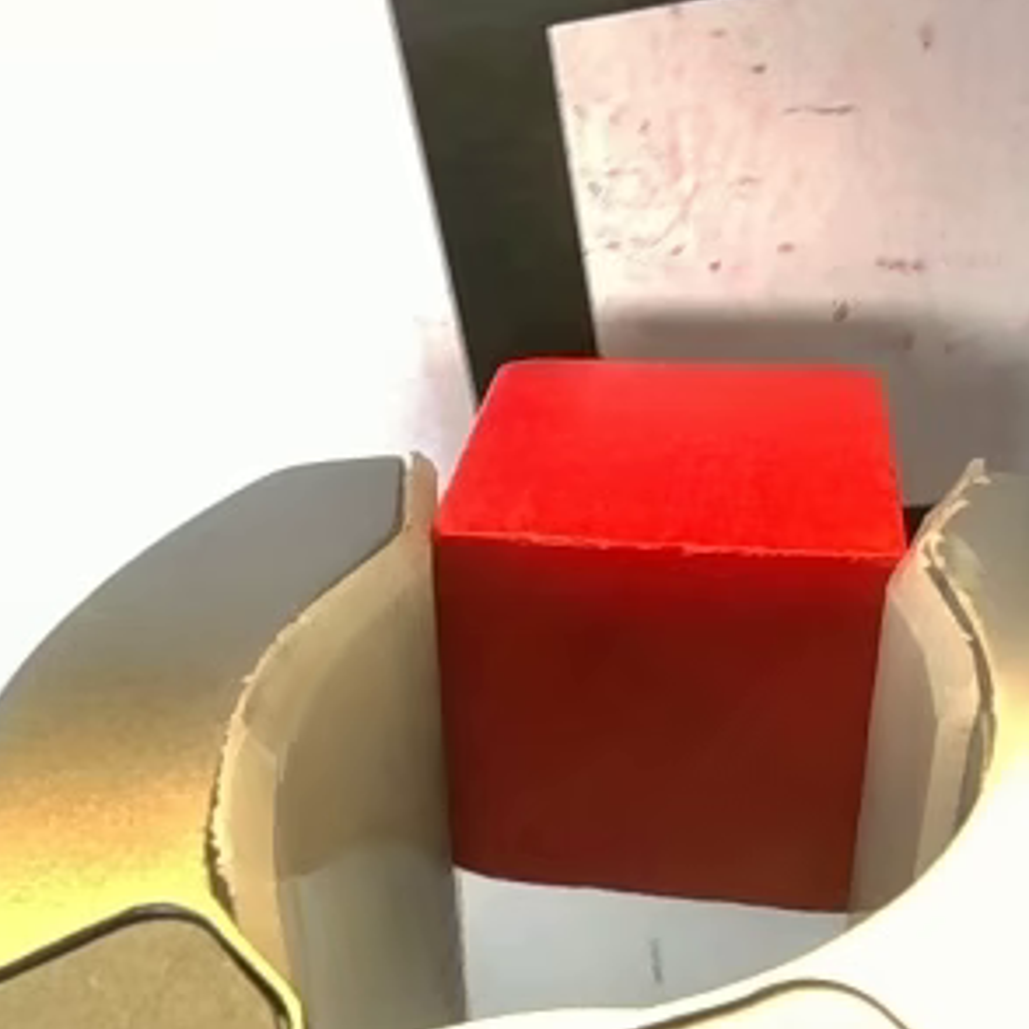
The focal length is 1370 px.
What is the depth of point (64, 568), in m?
0.219
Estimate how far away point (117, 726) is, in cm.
8.8
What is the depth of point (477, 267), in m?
0.177
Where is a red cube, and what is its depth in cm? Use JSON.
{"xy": [666, 624], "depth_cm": 11.1}
